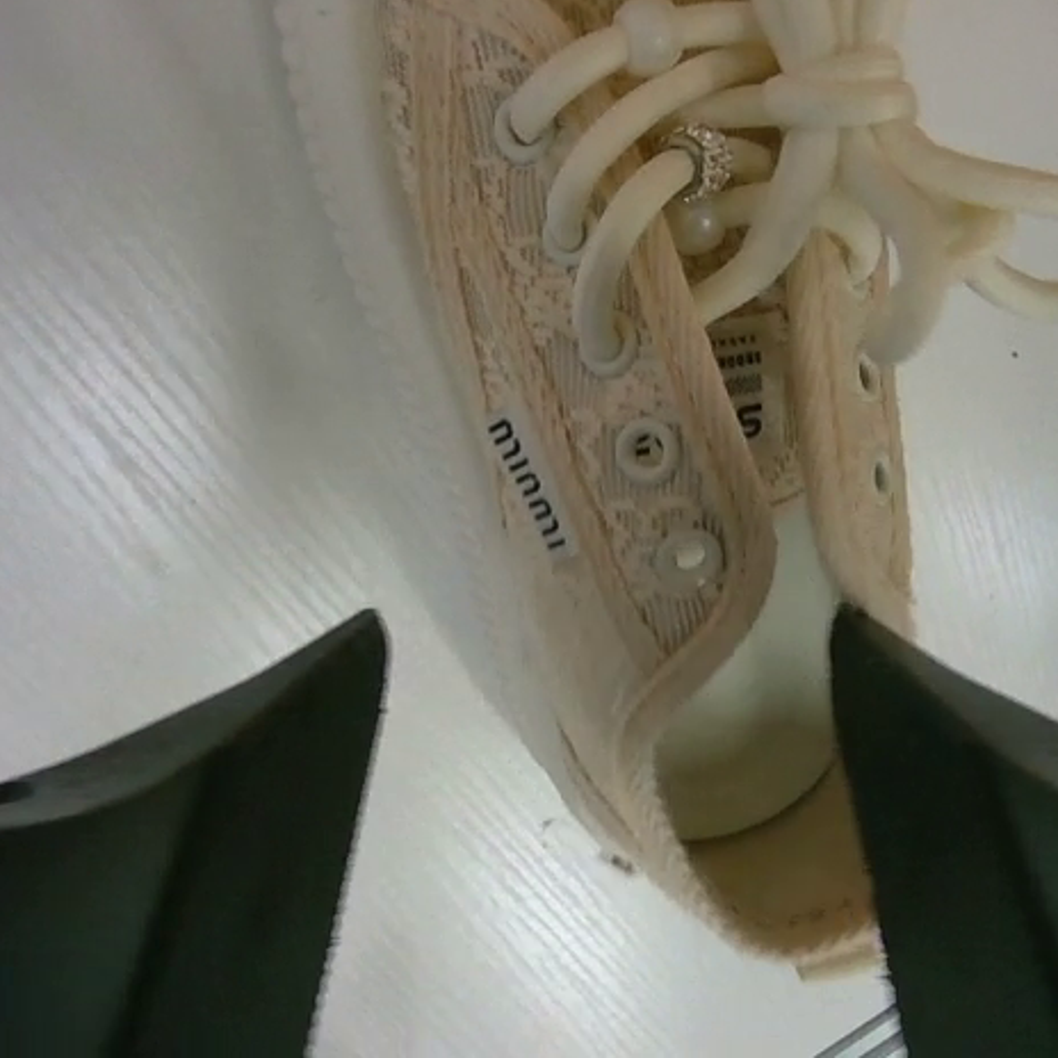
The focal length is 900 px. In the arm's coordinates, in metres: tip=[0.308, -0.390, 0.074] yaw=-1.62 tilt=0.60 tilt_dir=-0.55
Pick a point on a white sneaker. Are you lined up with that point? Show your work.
White sneaker: pixel (625, 420)
Where the gripper would land if lowered straight down: (600, 625)
Offset right in the image ≈ 0.000 m
Offset up in the image ≈ 0.039 m
Image right, in the arm's axes = (cos(yaw), sin(yaw)) = (cos(-1.62), sin(-1.62)) = (-0.049, -0.999)
Image up, in the arm's axes = (-sin(yaw), cos(yaw)) = (0.999, -0.049)
Move = offset right × image right + offset up × image up = 0.000 × (-0.049, -0.999) + 0.039 × (0.999, -0.049) = (0.039, -0.002) m
Goal = tip + move = (0.308, -0.390) + (0.039, -0.002) = (0.347, -0.392) m
Length of the move = √(0.039² + (-0.002)²) = 0.039 m
Lined up (within 0.02 m)? 0.039 ≥ 0.02, so no
